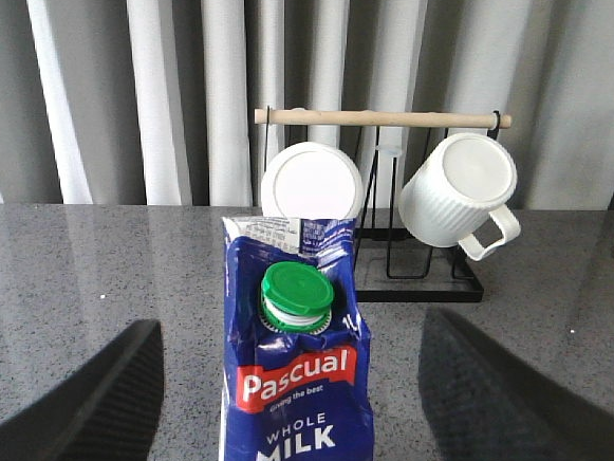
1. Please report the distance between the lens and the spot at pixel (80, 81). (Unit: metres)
0.604 m.
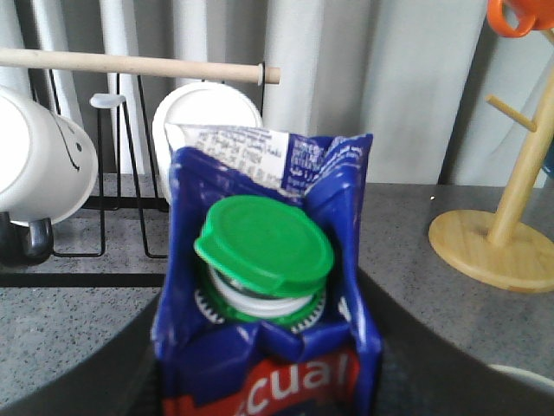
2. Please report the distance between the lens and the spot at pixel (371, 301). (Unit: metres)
0.092 m.
